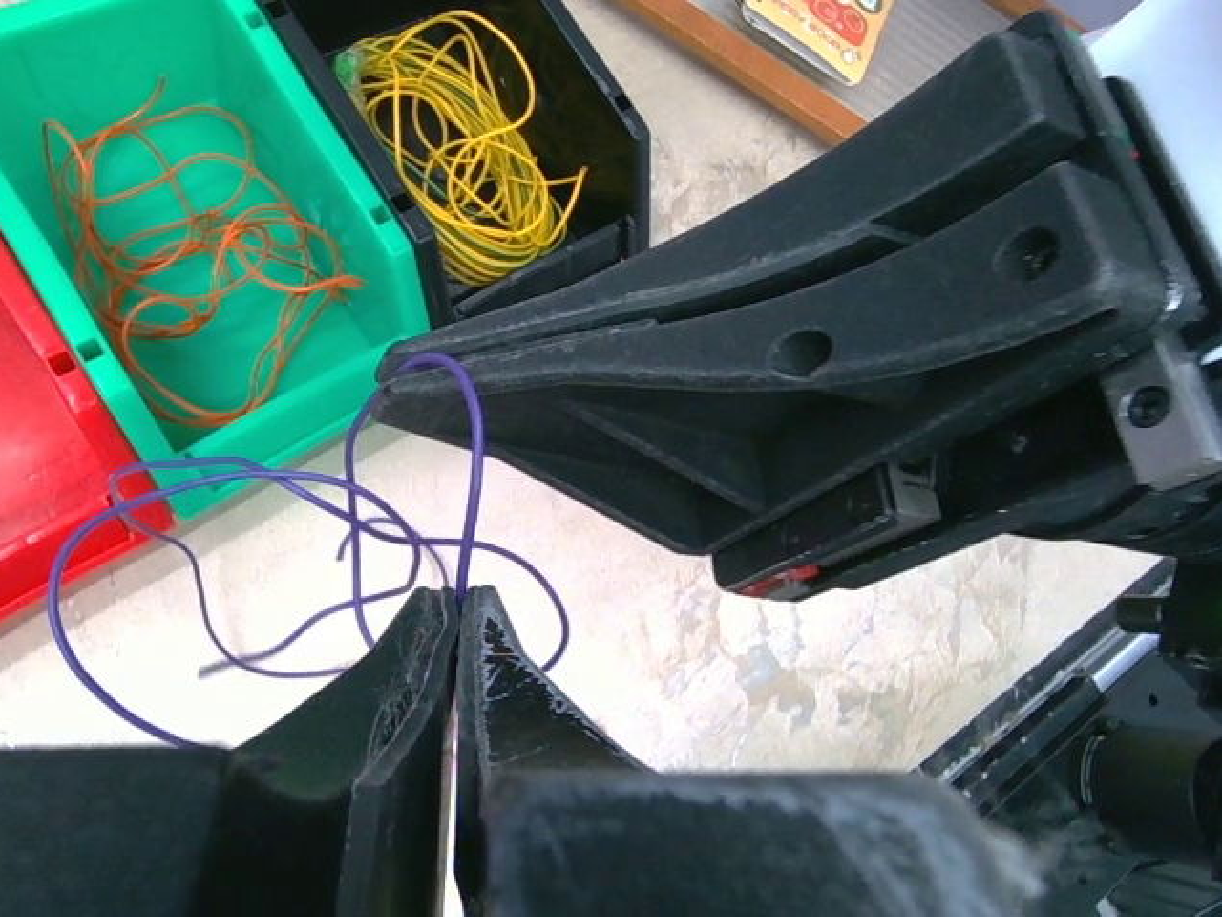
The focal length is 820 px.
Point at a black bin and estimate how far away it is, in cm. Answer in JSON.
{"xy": [583, 132], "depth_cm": 36.8}
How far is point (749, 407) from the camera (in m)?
0.16
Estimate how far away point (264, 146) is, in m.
0.35
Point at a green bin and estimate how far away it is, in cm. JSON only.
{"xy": [65, 62], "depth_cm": 30.5}
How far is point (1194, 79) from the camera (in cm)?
11.3
